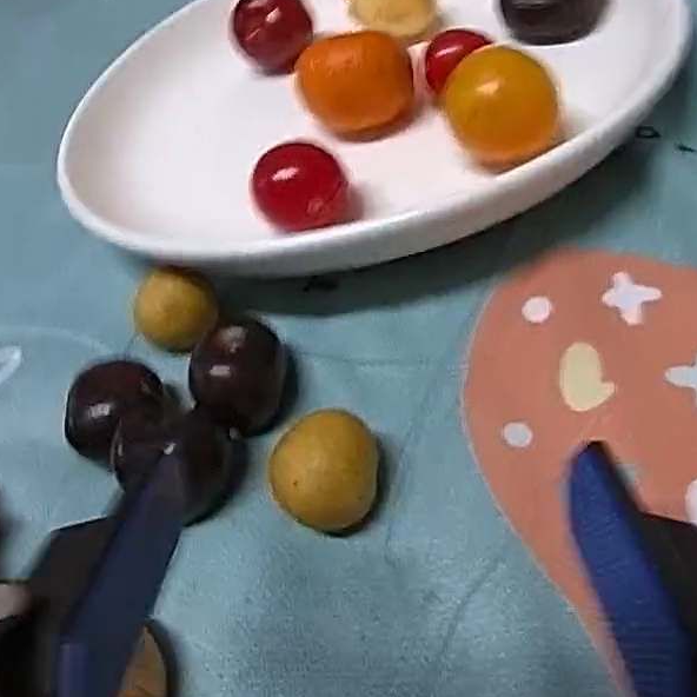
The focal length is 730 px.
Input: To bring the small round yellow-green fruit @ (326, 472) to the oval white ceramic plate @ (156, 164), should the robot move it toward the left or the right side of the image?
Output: left
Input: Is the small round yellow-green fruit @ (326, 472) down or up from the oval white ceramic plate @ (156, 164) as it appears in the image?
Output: down
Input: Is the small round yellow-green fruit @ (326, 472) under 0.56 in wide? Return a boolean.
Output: False
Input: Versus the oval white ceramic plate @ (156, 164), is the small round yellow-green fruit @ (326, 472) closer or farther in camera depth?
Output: closer
